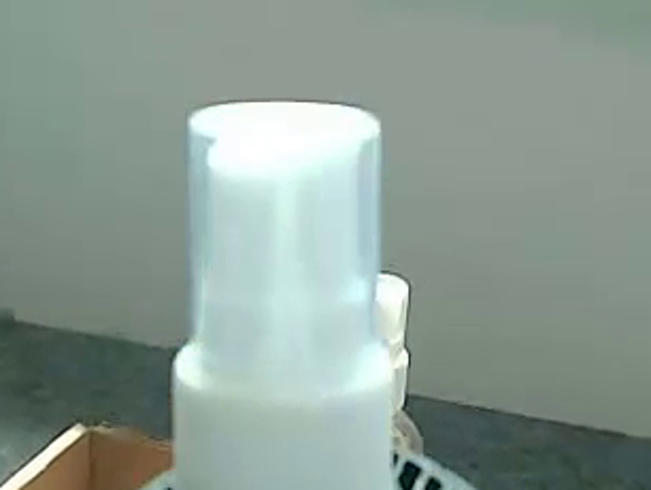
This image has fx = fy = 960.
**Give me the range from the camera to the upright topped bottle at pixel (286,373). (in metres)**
The upright topped bottle at pixel (286,373) appears at a camera distance of 0.083 metres.

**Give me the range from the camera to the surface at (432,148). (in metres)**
The surface at (432,148) appears at a camera distance of 0.463 metres.

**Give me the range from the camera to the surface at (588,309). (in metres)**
The surface at (588,309) appears at a camera distance of 0.476 metres.

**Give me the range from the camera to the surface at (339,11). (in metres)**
The surface at (339,11) appears at a camera distance of 0.449 metres.

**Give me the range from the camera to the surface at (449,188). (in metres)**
The surface at (449,188) appears at a camera distance of 0.468 metres.

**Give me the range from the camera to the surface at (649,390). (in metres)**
The surface at (649,390) appears at a camera distance of 0.485 metres.

